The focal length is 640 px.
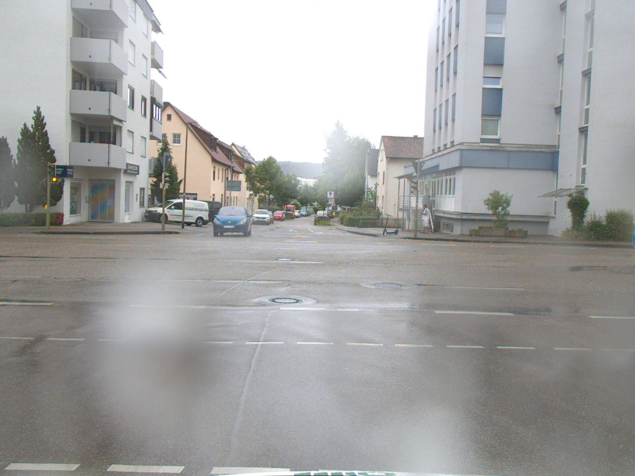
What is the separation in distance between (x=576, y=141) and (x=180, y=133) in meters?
42.2

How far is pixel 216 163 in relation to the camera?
69253 mm

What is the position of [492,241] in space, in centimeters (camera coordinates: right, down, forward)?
(845, 17, 3095)

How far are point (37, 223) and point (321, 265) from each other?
19.5 m

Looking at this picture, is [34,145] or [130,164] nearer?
[34,145]

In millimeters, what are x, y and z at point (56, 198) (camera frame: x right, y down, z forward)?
(-13629, -1950, 33372)

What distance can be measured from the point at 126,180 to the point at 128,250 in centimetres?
1883

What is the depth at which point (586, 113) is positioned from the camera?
33440 millimetres

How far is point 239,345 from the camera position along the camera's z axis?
877 centimetres

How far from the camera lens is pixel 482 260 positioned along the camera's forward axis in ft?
72.6

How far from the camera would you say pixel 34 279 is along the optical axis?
15870 millimetres

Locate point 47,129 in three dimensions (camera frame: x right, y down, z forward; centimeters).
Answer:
(-1459, -559, 3451)

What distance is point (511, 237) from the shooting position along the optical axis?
32423 mm

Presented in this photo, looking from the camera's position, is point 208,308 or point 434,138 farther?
point 434,138

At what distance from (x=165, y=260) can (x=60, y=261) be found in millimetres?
3094

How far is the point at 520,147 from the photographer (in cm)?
3701

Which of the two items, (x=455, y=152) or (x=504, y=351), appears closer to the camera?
(x=504, y=351)

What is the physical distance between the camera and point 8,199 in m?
31.7

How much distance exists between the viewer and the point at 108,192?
39.4 m

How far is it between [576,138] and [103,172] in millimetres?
27350

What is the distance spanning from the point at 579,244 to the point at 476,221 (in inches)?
357

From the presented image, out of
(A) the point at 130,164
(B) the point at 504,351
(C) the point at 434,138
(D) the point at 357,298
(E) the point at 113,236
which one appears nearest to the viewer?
(B) the point at 504,351

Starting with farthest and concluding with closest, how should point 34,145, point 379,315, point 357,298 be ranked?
1. point 34,145
2. point 357,298
3. point 379,315
